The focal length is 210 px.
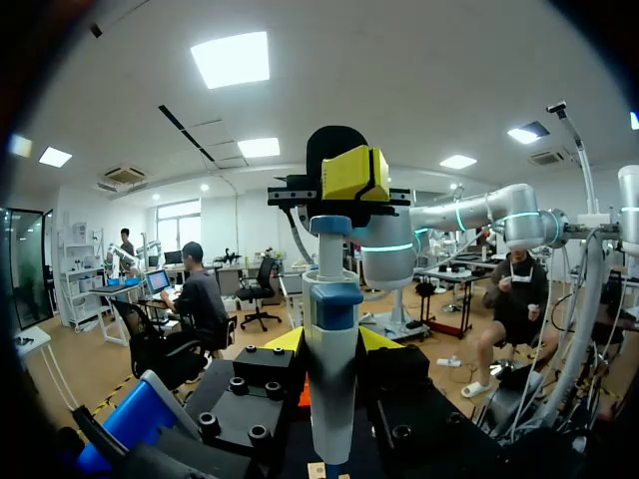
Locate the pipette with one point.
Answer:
(329,380)

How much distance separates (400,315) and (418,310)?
877 mm

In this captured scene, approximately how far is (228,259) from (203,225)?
5.232 feet

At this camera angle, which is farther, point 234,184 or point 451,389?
point 234,184

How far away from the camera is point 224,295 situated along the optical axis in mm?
3542

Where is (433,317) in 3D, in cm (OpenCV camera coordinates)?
(148.1, 96.8, 263.2)

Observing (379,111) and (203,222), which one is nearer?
(379,111)

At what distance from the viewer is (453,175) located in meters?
4.25

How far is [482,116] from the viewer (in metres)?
1.73

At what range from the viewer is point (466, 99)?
1.50 meters

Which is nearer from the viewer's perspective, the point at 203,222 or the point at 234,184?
the point at 234,184

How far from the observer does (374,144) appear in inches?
118.37

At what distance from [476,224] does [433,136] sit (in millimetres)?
2846

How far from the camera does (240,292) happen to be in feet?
9.03

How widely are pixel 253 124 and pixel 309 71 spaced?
1098 mm

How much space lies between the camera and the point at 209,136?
2.16m

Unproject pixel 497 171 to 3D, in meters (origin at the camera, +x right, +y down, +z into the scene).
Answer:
(4.034, -1.878, 3.616)

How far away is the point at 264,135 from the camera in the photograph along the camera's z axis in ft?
8.15
